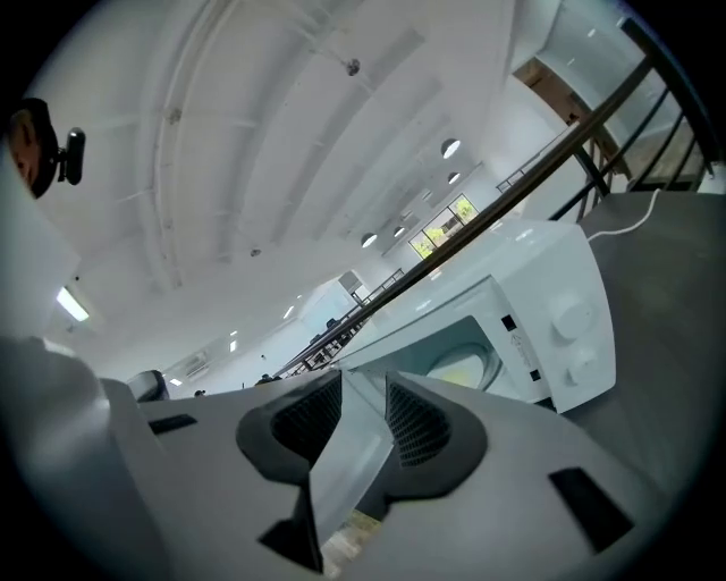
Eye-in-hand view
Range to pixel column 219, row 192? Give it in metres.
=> Approximately 2.087 metres
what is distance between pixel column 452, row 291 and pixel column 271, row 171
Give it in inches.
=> Approximately 146.0 inches
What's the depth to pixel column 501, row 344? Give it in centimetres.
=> Approximately 18.4 centimetres
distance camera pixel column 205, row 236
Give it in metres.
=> Approximately 2.495 metres
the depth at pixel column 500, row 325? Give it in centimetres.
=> Approximately 17.6 centimetres
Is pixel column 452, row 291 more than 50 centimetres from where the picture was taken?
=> Nope
